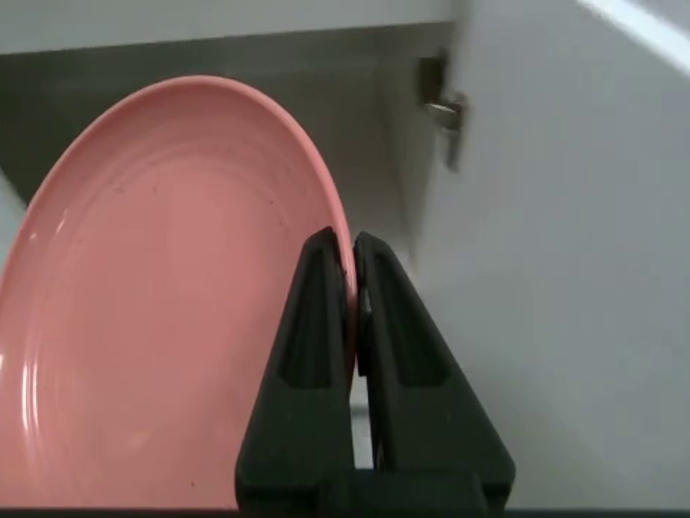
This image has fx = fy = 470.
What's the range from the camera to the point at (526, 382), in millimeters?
about 300 millimeters

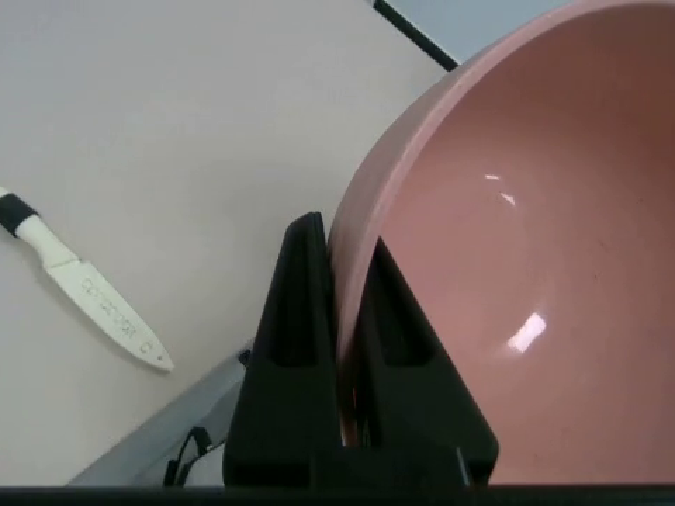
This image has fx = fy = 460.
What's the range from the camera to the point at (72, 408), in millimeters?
about 262 millimeters

